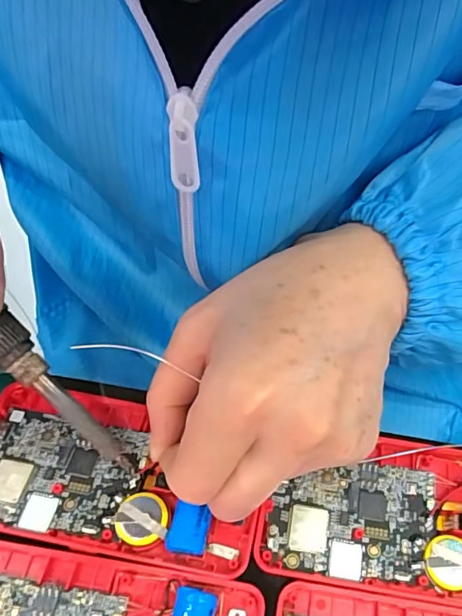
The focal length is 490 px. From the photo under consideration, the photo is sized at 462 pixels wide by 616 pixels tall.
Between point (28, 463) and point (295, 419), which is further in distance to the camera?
point (28, 463)

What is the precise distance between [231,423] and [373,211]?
0.347ft

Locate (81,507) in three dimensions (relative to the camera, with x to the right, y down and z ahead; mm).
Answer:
(-59, 80, 194)

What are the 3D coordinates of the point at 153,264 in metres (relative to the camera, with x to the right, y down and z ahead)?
(-0.050, -0.027, 0.339)

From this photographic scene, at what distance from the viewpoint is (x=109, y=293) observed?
0.327 meters

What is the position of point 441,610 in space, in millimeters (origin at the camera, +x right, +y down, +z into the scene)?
(79, 114, 168)

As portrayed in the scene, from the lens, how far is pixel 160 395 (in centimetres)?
19.4

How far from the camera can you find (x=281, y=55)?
174mm

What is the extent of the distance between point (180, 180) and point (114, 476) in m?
0.120

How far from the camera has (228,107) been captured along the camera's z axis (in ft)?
0.583

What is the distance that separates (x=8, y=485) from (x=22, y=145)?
0.643ft

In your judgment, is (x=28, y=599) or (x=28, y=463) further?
(x=28, y=463)

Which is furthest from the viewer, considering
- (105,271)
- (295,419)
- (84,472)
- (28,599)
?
(105,271)

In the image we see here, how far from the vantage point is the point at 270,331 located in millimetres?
159

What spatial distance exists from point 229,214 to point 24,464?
0.431ft

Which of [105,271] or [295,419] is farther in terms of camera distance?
[105,271]

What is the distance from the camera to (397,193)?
198 millimetres

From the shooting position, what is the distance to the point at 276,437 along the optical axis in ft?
0.479

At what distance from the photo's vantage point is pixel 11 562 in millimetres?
187

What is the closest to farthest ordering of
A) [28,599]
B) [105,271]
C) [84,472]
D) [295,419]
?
[295,419] → [28,599] → [84,472] → [105,271]

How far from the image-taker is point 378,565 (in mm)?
178

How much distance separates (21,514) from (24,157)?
204 millimetres
